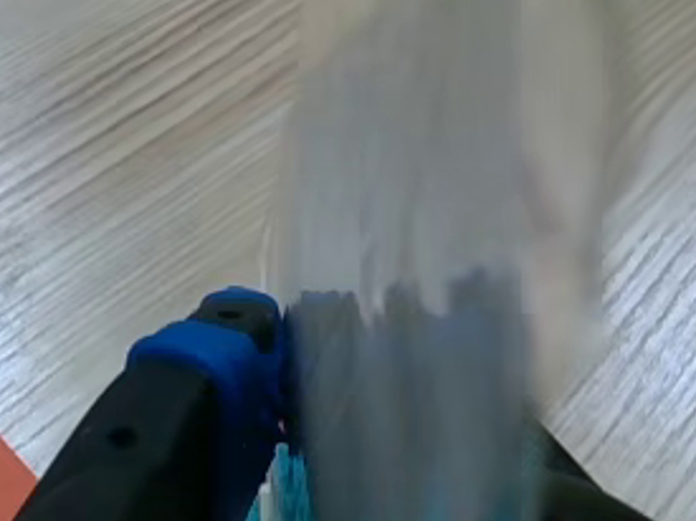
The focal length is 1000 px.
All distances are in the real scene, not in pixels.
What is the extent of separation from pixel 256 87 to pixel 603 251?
0.326 ft

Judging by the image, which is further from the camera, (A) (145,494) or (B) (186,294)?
(B) (186,294)

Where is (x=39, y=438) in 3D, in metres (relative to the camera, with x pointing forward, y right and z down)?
(0.201, -0.065, 0.037)

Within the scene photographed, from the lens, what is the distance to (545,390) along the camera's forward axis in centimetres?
23.6

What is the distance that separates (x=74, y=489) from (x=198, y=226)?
0.154 m

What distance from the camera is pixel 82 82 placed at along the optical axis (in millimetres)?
254

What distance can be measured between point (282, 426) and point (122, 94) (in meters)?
0.143

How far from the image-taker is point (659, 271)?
0.268 metres

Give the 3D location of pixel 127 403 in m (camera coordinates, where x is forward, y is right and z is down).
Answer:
(0.107, -0.024, 0.016)

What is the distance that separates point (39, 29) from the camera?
260 millimetres

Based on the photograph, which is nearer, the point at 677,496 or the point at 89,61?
the point at 677,496

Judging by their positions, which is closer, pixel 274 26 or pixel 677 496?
pixel 677 496

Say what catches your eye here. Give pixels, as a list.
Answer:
- leaf card (454, 150)

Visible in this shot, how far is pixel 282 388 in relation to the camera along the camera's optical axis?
137 mm

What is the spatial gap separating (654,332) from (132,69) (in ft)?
0.487

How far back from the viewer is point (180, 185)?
0.802ft

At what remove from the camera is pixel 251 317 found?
134 mm

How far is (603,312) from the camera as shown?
10.01 inches
